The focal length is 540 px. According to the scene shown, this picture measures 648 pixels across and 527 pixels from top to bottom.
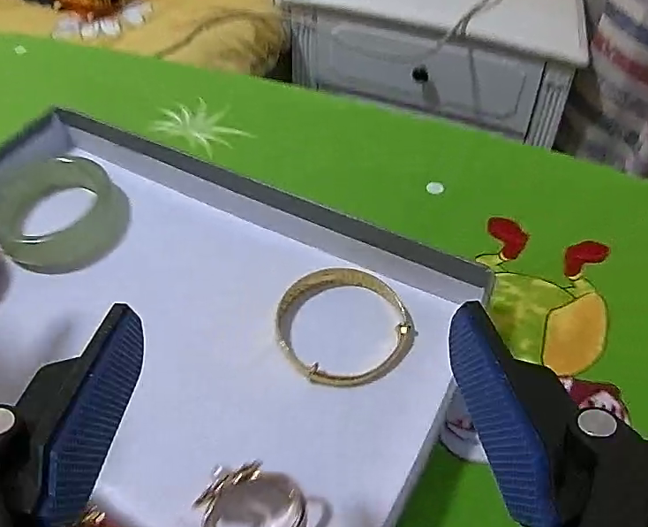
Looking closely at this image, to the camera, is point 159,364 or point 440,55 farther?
point 440,55

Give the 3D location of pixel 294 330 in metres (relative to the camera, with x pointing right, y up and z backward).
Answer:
(-0.014, -0.032, -0.256)

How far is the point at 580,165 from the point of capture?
1.113ft

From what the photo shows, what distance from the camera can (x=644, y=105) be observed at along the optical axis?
770 mm

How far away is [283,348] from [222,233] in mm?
82

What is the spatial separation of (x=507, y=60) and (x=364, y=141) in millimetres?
573

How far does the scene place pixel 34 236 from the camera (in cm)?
26.2

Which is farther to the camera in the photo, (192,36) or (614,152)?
(614,152)

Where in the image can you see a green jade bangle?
(56, 223)

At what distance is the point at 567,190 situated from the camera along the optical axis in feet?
1.061

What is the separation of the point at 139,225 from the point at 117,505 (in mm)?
158

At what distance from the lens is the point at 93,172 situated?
296 mm

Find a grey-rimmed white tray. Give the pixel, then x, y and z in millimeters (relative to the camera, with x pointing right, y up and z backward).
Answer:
(272, 195), at (-27, 35, -279)

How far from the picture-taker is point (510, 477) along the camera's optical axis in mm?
83

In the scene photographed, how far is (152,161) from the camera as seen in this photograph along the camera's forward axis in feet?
1.007

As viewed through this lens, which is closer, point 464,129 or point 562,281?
point 562,281

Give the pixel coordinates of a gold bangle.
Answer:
(345, 324)

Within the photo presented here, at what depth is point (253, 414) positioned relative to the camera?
230 mm

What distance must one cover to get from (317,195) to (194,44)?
0.572 meters

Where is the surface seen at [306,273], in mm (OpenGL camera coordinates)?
(-9, -5, -276)
